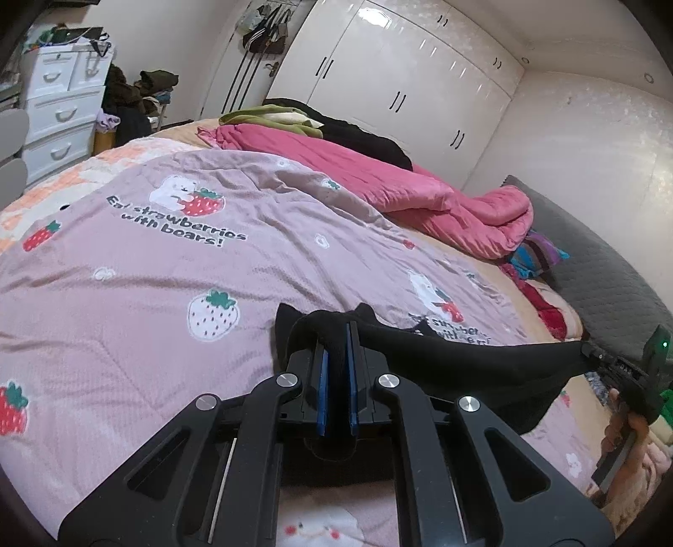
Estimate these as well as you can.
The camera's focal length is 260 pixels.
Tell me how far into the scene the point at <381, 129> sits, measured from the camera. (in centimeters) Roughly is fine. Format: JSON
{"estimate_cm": 231}
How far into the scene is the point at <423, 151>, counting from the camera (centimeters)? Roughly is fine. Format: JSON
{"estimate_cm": 246}
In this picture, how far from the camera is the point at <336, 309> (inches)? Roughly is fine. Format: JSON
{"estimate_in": 15}
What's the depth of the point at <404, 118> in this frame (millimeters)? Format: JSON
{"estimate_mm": 2248}
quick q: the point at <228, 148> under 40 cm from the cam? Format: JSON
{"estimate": false}
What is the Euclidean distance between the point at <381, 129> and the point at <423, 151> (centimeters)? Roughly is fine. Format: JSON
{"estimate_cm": 52}
